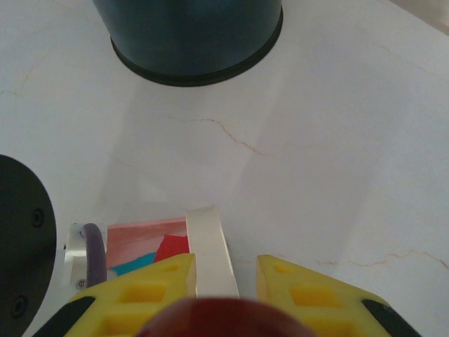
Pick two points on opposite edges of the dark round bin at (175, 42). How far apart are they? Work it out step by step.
True size ≈ 19.8 cm
Edges: (112, 43), (274, 43)
Apparent size = 274 − 112 = 162 px
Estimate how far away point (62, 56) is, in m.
0.363
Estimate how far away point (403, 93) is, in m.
0.308
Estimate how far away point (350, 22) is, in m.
0.353
